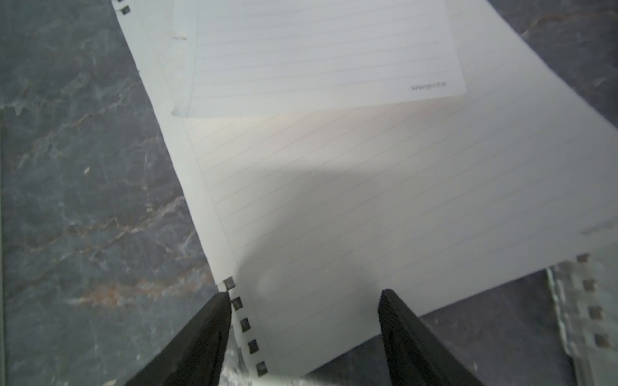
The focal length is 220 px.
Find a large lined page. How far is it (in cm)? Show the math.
Position in the image: (368, 200)
Edge pixels: (187, 200), (547, 68)
Apparent span = √((547 − 187)² + (200 − 68)²) = 383 px
True span ≈ 19.2 cm
Depth = focal length × true span / apparent span = 220 × 19.2 / 383 = 11.0 cm
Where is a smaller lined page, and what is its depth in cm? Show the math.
Position in the image: (318, 50)
Edge pixels: (186, 59), (458, 59)
Apparent span = 458 − 186 = 272 px
True span ≈ 14.9 cm
Depth = focal length × true span / apparent span = 220 × 14.9 / 272 = 12.1 cm
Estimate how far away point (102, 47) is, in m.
0.134
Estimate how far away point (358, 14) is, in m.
0.119
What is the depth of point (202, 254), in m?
0.110
